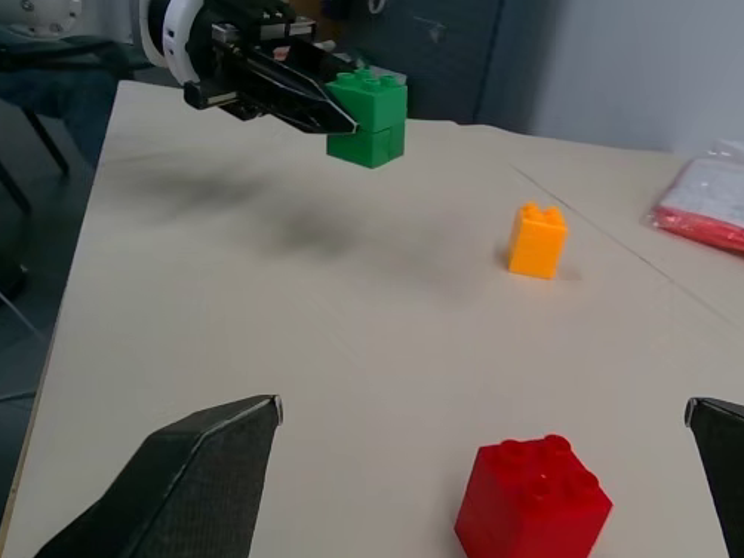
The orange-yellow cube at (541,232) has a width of 3.5 centimetres.
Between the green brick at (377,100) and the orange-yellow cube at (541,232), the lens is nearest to the green brick.
